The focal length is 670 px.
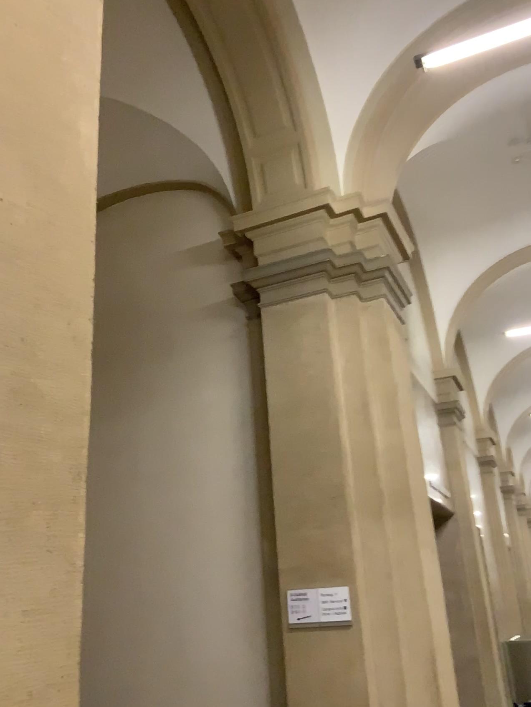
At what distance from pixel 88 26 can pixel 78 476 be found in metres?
1.27

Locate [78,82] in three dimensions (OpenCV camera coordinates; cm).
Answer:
(-50, -73, 180)

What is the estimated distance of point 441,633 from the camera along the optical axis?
4.41 m

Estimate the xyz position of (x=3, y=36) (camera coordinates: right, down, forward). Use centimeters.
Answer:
(-60, -73, 154)

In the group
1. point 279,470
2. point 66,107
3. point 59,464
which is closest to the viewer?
point 59,464

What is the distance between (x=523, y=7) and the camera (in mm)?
3377

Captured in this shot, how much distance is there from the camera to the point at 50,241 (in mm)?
1537

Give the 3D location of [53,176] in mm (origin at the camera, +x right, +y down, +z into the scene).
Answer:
(-509, -425, 1605)

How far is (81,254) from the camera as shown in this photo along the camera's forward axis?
163 cm

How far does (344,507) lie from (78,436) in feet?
11.0

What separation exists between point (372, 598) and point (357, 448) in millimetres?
1000

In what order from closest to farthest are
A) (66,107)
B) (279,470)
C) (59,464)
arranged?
(59,464)
(66,107)
(279,470)

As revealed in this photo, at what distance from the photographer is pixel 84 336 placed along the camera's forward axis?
5.19 ft

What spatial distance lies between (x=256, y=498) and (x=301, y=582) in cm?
74

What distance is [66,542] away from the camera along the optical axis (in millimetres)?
1379

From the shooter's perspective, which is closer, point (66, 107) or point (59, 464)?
point (59, 464)

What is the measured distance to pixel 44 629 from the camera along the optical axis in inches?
50.2

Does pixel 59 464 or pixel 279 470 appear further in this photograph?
pixel 279 470

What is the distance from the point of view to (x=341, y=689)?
164 inches

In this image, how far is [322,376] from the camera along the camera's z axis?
4.89m

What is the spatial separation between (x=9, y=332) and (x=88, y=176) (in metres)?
0.55

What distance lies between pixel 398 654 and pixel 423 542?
29.2 inches
